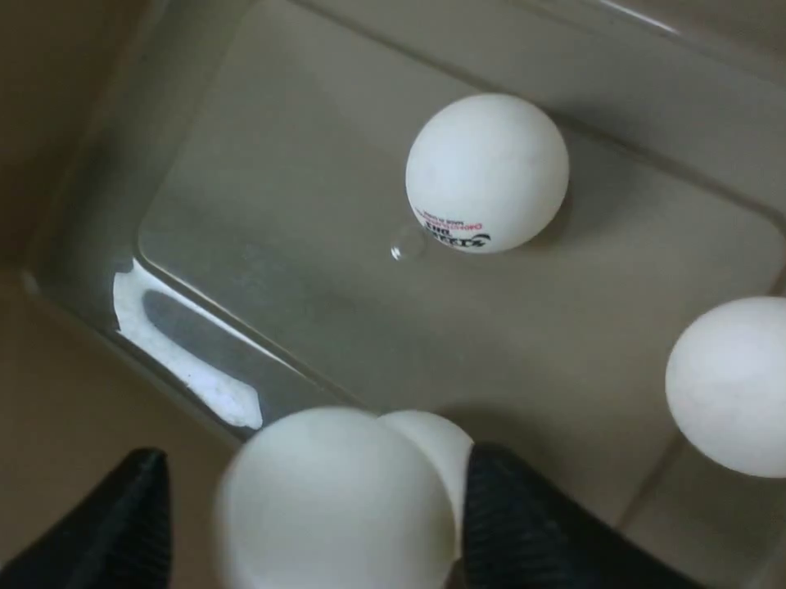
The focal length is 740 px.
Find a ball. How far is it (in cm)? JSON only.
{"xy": [489, 164], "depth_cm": 16.7}
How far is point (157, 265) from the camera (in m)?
0.243
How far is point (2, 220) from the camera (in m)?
0.251
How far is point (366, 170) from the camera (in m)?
0.218
